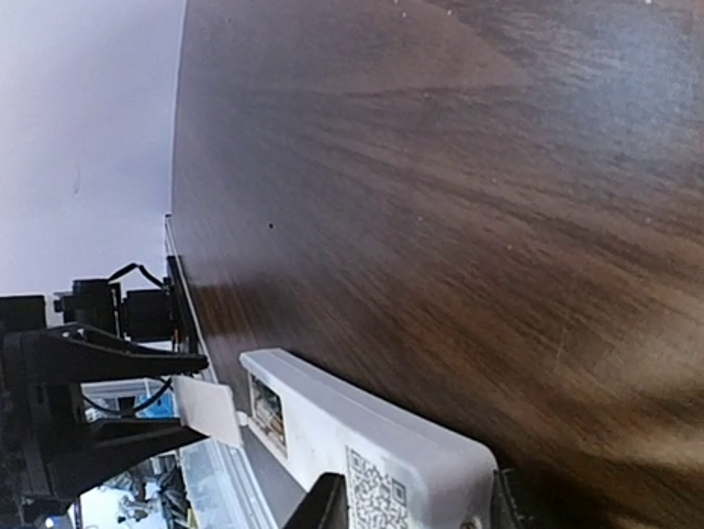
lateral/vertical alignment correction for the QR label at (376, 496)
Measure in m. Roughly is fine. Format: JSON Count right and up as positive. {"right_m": -0.01, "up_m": -0.01}
